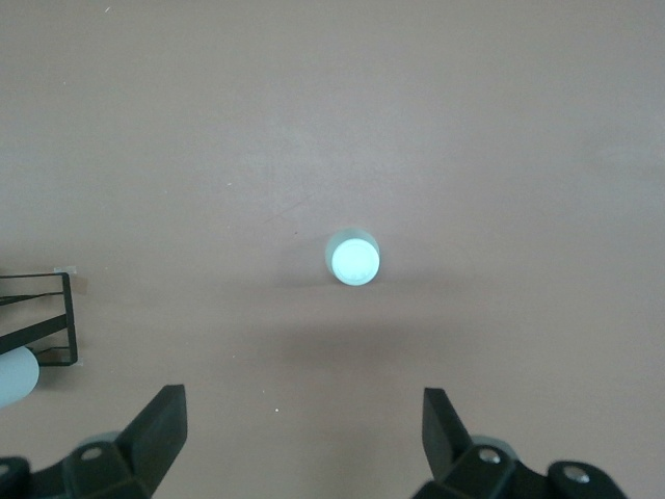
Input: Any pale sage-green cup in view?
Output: yep
